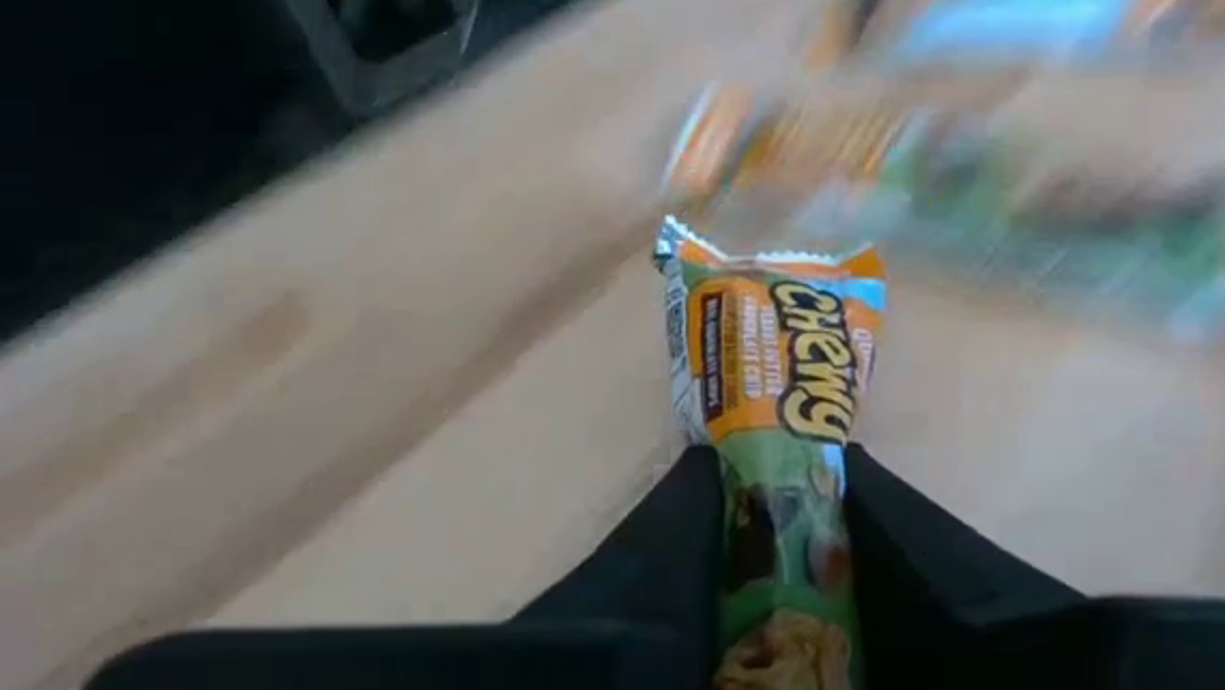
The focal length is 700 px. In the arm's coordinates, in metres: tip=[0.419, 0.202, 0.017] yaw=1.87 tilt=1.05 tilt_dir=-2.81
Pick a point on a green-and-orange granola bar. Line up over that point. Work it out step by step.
Green-and-orange granola bar: at (779, 385)
Going straight down, the gripper lands at: (767, 474)
Gap right in the picture ≈ 0.001 m
Gap up in the picture ≈ 0.005 m
Picture right, in the arm's axes = (cos(yaw), sin(yaw)) = (cos(1.87), sin(1.87)) = (-0.295, 0.956)
Picture up, in the arm's axes = (-sin(yaw), cos(yaw)) = (-0.956, -0.295)
Move = gap right × picture right + gap up × picture up = 0.001 × (-0.295, 0.956) + 0.005 × (-0.956, -0.295) = (-0.005, -0.001) m
New position = tip + move = (0.419, 0.202) + (-0.005, -0.001) = (0.414, 0.201) m
Length of the move = √((-0.005)² + (-0.001)²) = 0.005 m
Lined up already (within 0.02 m)? 0.005 < 0.02, so yes
